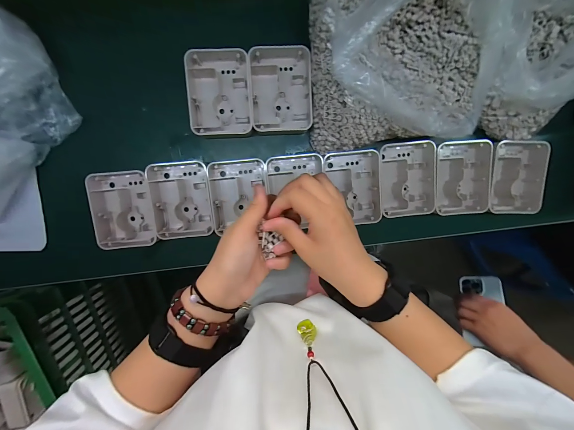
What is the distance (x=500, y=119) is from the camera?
0.422 metres

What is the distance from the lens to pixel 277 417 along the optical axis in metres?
0.160

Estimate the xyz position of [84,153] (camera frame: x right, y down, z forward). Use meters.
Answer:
(-0.350, -0.107, 0.429)

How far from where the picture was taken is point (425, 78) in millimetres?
368

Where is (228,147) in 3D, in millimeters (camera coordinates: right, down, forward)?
(-105, -122, 447)

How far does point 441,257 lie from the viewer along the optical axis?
1.196 meters

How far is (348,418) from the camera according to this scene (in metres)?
0.160

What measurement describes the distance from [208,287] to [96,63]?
18.40 inches

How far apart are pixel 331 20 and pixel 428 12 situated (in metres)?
0.166

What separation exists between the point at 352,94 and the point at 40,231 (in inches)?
22.92

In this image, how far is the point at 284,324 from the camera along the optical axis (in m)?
0.254

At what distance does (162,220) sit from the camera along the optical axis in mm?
442

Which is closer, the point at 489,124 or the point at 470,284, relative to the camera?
the point at 489,124

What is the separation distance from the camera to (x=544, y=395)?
8.11 inches

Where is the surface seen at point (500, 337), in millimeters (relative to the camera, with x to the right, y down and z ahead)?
(378, 217, 440)

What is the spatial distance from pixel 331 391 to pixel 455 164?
440 mm

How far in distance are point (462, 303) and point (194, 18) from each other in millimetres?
819

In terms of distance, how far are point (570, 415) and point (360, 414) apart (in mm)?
178

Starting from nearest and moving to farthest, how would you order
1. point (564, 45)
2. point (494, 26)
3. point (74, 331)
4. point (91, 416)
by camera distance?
point (91, 416) < point (494, 26) < point (564, 45) < point (74, 331)

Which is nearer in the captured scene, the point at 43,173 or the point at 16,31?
the point at 16,31

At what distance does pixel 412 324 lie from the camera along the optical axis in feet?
0.783

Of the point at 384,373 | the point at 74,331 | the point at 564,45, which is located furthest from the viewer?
the point at 74,331

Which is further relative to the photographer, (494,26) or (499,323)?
(499,323)
